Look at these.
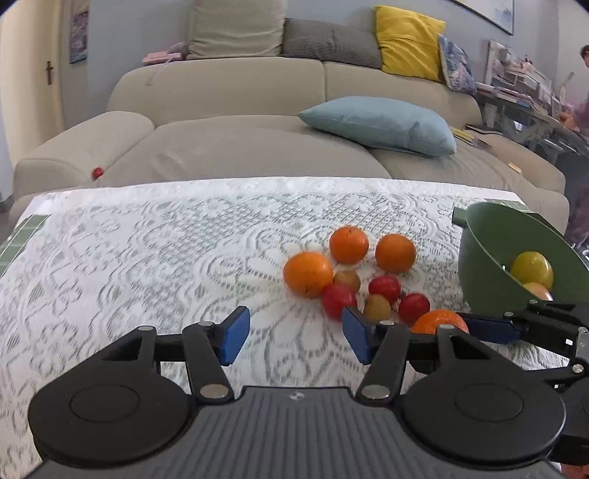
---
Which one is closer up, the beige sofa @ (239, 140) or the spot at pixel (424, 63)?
The beige sofa @ (239, 140).
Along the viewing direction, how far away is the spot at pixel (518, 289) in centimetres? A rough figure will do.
17cm.
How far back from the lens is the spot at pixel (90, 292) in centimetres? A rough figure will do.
24cm.
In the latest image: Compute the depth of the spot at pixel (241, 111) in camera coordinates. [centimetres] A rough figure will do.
104cm.
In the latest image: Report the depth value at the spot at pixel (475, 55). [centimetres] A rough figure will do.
115cm.
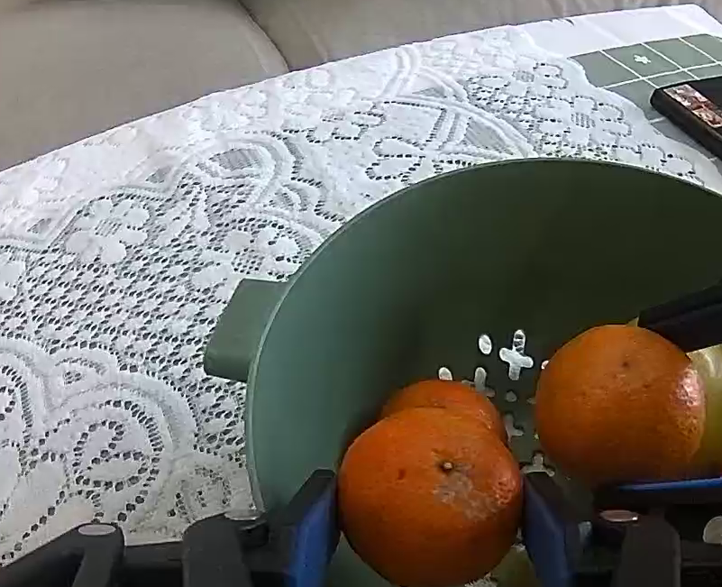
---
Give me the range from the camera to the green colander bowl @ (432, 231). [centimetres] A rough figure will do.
23cm.
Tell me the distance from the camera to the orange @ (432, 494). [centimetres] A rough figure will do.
13cm.
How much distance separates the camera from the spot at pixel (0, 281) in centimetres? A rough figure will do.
32cm.
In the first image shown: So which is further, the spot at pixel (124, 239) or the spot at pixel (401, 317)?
The spot at pixel (124, 239).
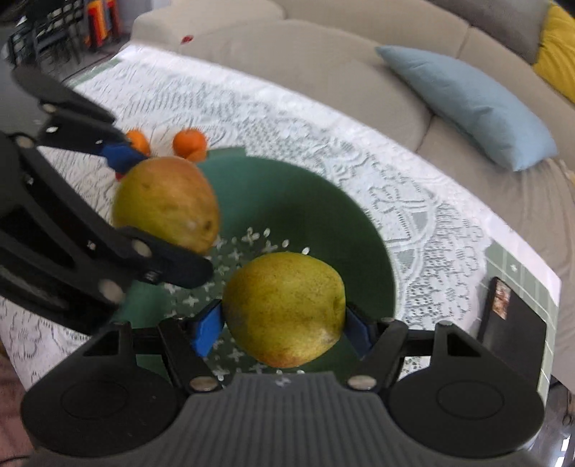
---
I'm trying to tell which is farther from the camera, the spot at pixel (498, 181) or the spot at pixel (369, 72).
The spot at pixel (369, 72).
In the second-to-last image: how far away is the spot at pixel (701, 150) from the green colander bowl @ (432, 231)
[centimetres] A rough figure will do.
25cm.
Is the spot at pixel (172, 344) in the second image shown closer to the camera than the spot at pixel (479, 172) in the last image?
Yes.
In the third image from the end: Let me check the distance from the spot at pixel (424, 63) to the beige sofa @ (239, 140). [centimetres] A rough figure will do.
114cm.
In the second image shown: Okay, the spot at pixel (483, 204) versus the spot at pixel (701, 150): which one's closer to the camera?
The spot at pixel (483, 204).
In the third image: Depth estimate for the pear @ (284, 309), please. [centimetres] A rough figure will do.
11cm.
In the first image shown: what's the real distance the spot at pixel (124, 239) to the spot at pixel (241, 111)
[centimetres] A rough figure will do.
91cm.
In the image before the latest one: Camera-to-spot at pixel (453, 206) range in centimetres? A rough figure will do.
23cm.
